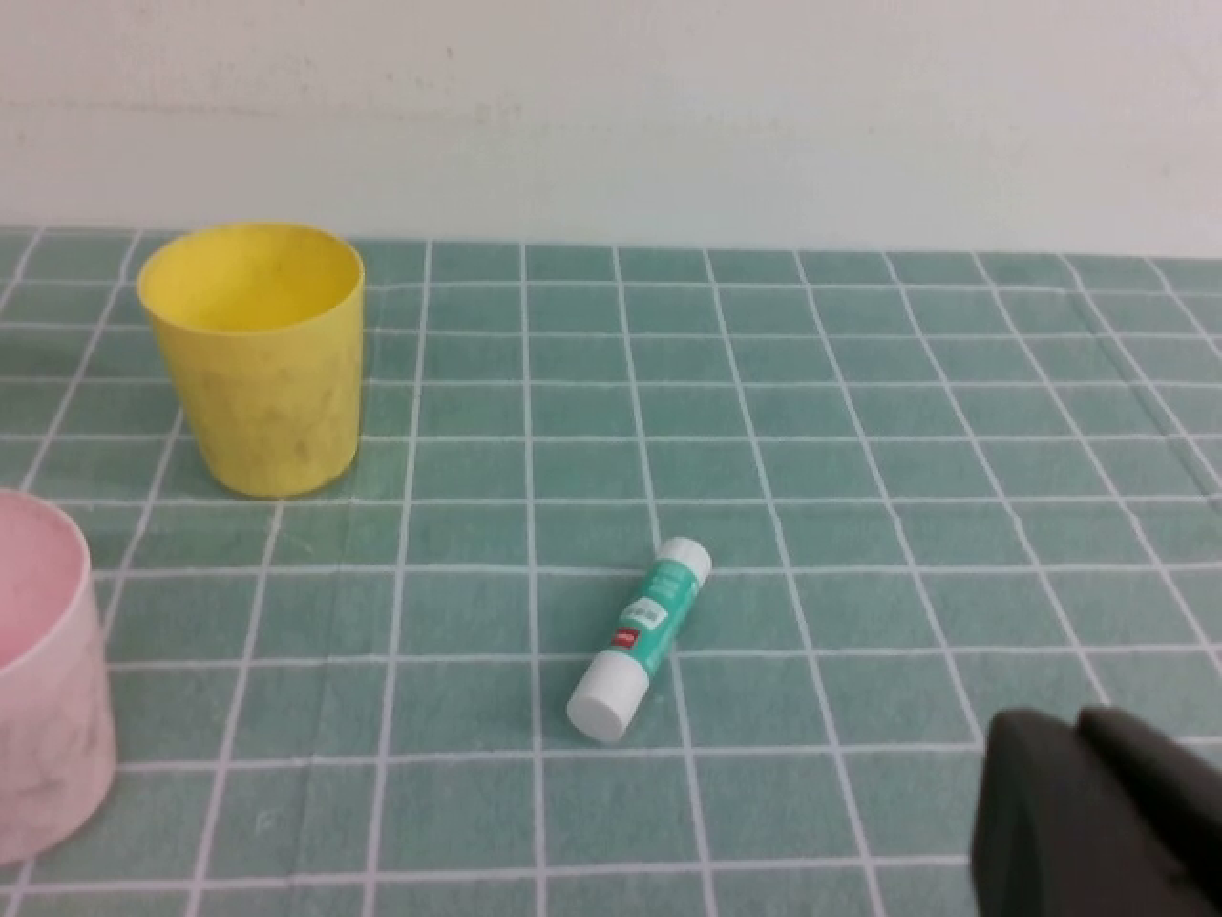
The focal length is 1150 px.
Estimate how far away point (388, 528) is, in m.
0.45
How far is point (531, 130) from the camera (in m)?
0.61
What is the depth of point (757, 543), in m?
0.47
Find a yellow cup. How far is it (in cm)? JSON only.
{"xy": [256, 356], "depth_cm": 41.5}
